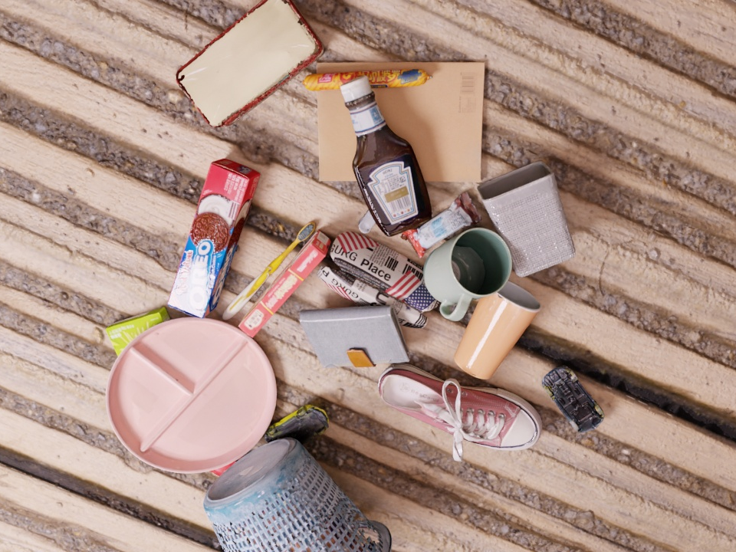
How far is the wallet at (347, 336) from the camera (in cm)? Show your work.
Edge pixels: (307, 339), (402, 334)
Real size ≈ 12.8 cm
Size in the image = √((402 − 307)² + (339 − 334)²) = 95 px
Focal length ≈ 700 px
Depth = focal length × real size ÷ size in the image = 700 × 12.8 ÷ 95 = 94.3 cm
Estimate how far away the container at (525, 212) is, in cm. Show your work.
Edge pixels: (511, 171), (547, 268)
Real size ≈ 13.0 cm
Size in the image = √((547 − 511)² + (268 − 171)²) = 103 px
Depth = focal length × real size ÷ size in the image = 700 × 13.0 ÷ 103 = 88.3 cm
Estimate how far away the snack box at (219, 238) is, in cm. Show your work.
Edge pixels: (237, 162), (189, 315)
Real size ≈ 21.2 cm
Size in the image = √((237 − 189)² + (315 − 162)²) = 160 px
Depth = focal length × real size ÷ size in the image = 700 × 21.2 ÷ 160 = 92.8 cm
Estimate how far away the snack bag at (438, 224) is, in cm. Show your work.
Edge pixels: (412, 246), (474, 205)
Real size ≈ 9.7 cm
Size in the image = √((474 − 412)² + (246 − 205)²) = 74 px
Depth = focal length × real size ÷ size in the image = 700 × 9.7 ÷ 74 = 91.8 cm
